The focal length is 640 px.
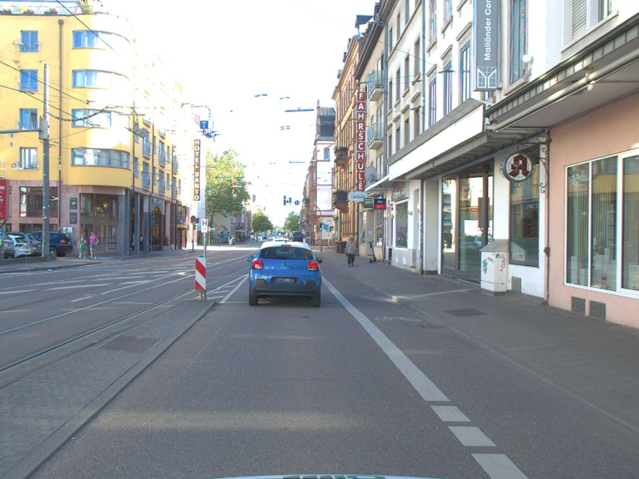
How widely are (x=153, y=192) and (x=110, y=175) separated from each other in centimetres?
1219

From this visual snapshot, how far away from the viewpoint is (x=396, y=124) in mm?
32964

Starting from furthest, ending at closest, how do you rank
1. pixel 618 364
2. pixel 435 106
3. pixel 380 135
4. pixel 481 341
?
pixel 380 135, pixel 435 106, pixel 481 341, pixel 618 364

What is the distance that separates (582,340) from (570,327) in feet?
3.60

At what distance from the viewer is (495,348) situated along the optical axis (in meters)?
9.35

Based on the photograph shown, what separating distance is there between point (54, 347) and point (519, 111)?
345 inches

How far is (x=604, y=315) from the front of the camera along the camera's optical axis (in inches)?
448

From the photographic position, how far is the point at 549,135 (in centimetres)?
1366

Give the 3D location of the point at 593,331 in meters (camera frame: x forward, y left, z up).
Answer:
(9.98, -4.18, -1.34)

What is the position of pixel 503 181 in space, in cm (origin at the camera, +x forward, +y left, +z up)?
(1675, -473, 141)

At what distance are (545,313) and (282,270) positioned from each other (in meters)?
5.52

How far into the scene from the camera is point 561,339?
9580mm

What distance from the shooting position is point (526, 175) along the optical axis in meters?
13.6

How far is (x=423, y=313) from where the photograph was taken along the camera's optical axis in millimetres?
13927

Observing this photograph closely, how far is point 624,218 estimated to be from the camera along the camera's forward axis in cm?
1071

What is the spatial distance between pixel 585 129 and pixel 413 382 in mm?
7245

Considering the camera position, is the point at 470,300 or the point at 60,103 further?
the point at 60,103

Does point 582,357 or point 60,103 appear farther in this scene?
point 60,103

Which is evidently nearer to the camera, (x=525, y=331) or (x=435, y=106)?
(x=525, y=331)

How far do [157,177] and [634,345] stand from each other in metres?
56.1

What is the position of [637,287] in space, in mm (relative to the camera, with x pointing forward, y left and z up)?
(10293, -4991, -726)

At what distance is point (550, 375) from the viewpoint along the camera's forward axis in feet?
24.7

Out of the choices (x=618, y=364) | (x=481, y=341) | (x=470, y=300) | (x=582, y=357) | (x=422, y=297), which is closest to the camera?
(x=618, y=364)
